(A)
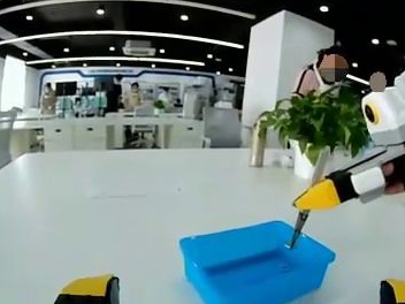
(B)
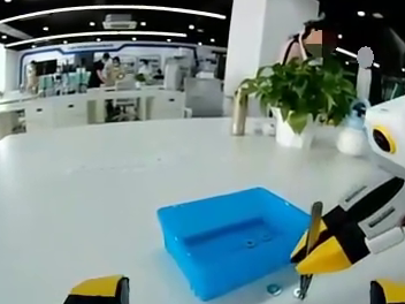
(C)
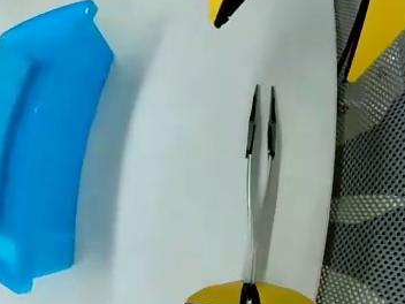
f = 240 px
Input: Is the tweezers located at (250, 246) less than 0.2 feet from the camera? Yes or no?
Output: no
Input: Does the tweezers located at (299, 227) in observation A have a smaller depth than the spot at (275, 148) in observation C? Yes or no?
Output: no
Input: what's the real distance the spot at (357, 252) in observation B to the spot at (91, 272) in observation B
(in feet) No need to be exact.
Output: 1
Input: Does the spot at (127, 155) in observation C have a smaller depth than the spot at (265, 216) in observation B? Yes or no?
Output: yes
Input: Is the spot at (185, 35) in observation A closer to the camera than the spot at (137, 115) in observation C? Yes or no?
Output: no
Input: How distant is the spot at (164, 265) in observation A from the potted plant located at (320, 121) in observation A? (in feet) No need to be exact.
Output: 2
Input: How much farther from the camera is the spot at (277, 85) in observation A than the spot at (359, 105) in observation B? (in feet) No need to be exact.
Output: 7
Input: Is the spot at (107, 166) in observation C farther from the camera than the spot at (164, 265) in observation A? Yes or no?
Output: no
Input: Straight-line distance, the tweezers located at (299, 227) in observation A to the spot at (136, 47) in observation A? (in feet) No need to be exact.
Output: 18
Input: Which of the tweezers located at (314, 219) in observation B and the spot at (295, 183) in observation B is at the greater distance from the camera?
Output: spot at (295, 183) in observation B
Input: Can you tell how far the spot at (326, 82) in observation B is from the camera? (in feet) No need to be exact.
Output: 2
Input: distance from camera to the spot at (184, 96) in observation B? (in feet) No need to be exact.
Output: 9
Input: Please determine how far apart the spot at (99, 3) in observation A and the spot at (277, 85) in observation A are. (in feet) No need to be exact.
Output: 10
